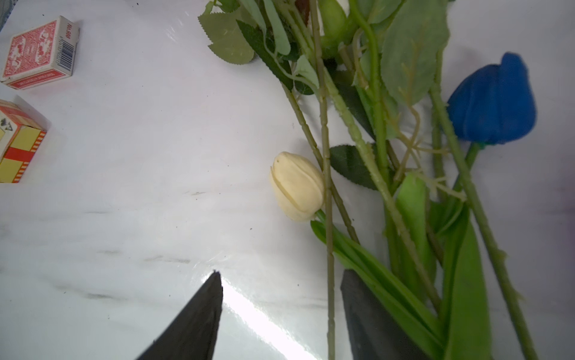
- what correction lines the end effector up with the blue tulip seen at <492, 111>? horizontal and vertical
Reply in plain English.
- I'd say 4.2 inches to the right and 2.7 inches up.
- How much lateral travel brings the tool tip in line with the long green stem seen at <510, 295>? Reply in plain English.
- That's 4.5 inches to the right.
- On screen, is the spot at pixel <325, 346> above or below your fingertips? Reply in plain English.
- In the photo, the spot at pixel <325, 346> is below the fingertips.
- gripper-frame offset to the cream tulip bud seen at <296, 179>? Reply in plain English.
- 0.3 inches to the right, 1.2 inches up and 1.7 inches forward to get there.
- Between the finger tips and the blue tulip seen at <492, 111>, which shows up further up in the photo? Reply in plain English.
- In the photo, the blue tulip seen at <492, 111> appears further up.
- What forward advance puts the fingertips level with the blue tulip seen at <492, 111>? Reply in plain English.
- Approx. 1.6 inches.
